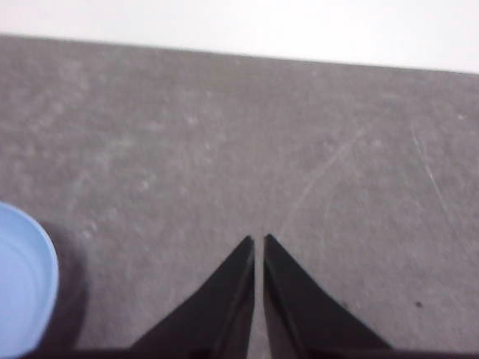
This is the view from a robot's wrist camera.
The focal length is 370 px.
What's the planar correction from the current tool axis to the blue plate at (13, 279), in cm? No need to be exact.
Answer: Left by 16 cm, down by 9 cm.
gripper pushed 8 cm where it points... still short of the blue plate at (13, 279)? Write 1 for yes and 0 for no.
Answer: 1
